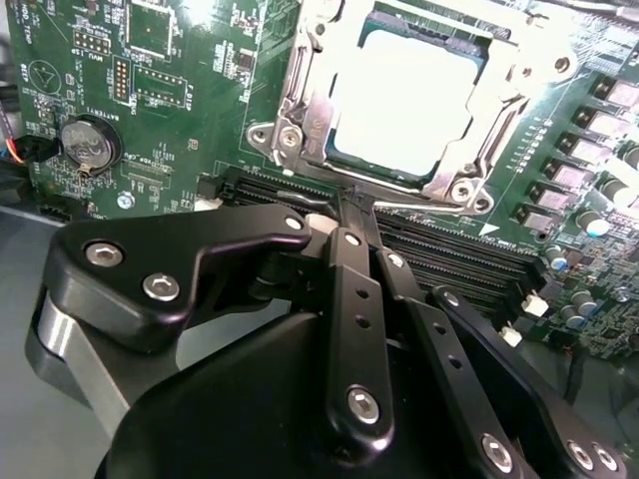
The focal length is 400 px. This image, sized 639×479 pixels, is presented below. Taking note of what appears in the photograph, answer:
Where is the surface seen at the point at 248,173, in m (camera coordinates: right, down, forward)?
(-0.029, -0.026, 0.162)

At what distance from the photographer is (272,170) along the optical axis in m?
0.161

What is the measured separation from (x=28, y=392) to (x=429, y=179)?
151 millimetres

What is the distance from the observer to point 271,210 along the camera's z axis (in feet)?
0.371

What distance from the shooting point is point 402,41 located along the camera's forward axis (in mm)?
125

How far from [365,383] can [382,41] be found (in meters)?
0.107

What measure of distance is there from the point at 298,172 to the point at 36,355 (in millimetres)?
106

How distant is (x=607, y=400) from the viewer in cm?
18.3

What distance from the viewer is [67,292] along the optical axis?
2.66 inches

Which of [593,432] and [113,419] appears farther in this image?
[593,432]

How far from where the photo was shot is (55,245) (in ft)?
0.229

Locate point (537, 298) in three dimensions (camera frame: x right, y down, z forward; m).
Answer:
(0.091, 0.026, 0.164)

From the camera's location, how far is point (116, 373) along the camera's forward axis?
0.211 feet

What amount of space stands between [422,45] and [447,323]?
87mm

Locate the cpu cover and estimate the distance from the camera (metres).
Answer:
[301, 100], 0.140 metres

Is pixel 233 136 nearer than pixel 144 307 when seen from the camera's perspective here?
No

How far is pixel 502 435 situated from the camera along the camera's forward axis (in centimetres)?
7.0
